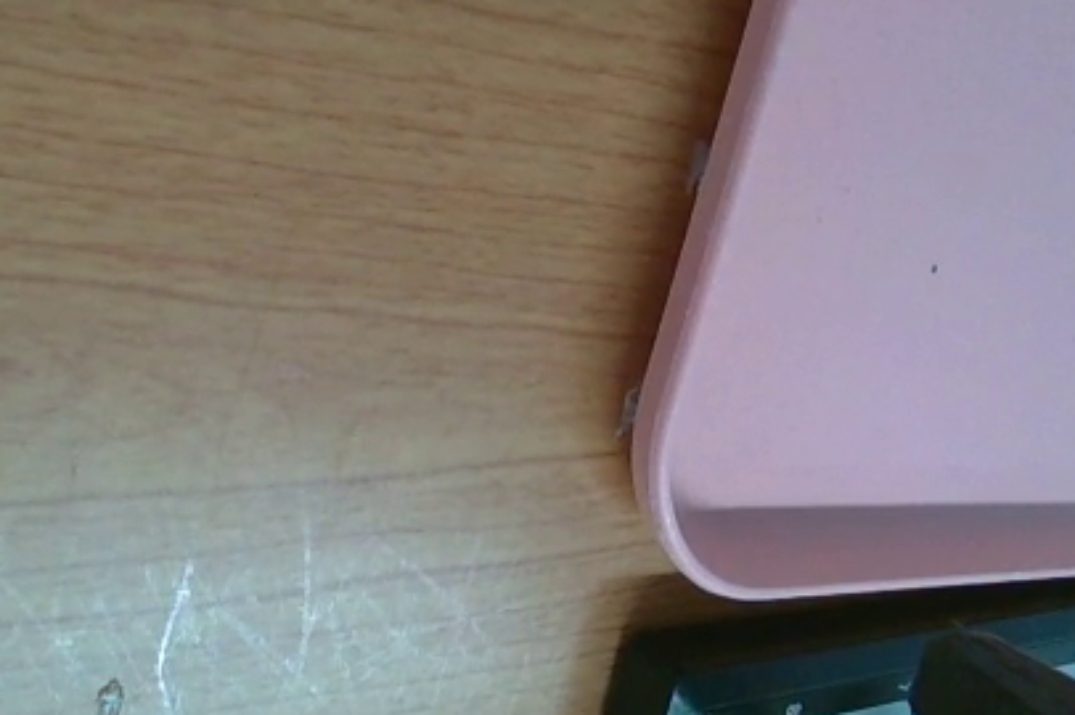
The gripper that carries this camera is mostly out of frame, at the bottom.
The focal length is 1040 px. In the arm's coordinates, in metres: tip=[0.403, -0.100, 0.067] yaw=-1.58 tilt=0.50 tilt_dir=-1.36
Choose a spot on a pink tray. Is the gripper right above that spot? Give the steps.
Pink tray: at (970, 345)
Where the gripper would land: (245, 465)
Error right in the image ≈ 0.147 m
Error up in the image ≈ -0.007 m, after correcting for the viewing angle (in raw pixels, the point is above the landing spot)
Image right, in the arm's axes = (cos(yaw), sin(yaw)) = (cos(-1.58), sin(-1.58)) = (-0.009, -1.000)
Image up, in the arm's axes = (-sin(yaw), cos(yaw)) = (1.000, -0.009)
Move = error right × image right + error up × image up = 0.147 × (-0.009, -1.000) + (-0.007) × (1.000, -0.009) = (-0.008, -0.147) m
Goal = tip + move = (0.403, -0.100) + (-0.008, -0.147) = (0.395, -0.247) m
Length of the move = √((-0.008)² + (-0.147)²) = 0.147 m
Lined up (within 0.02 m)? 0.147 ≥ 0.02, so no
